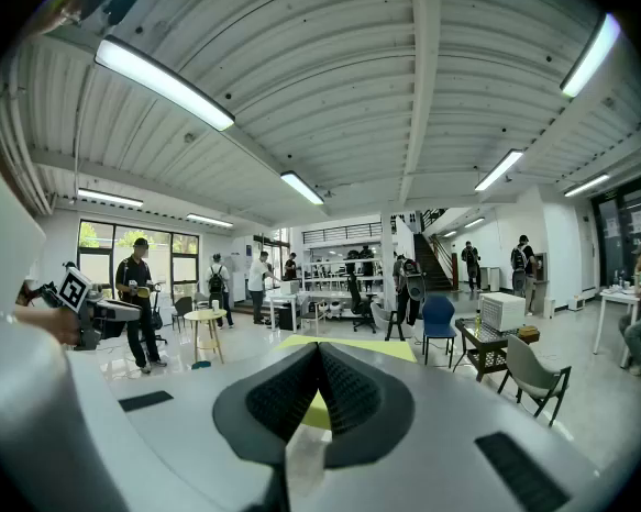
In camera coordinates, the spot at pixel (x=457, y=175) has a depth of 3.1 meters.
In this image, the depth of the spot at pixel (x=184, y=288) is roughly 5.3 meters.
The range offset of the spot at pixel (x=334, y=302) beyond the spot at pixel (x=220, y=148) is 2.7 meters.
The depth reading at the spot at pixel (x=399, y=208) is 4.7 meters.
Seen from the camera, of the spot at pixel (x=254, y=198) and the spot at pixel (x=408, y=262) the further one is the spot at pixel (x=254, y=198).
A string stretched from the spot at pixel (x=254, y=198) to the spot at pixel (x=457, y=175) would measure 5.1 meters.
